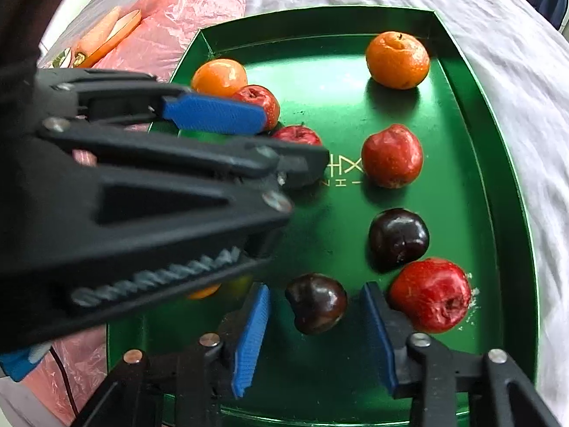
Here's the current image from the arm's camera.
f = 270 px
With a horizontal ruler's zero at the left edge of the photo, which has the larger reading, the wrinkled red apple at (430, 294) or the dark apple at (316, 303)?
The wrinkled red apple
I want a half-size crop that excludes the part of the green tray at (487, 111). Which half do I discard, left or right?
Right
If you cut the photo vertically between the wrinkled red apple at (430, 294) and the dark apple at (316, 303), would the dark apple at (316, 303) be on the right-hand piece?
No
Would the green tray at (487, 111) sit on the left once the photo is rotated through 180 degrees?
Yes
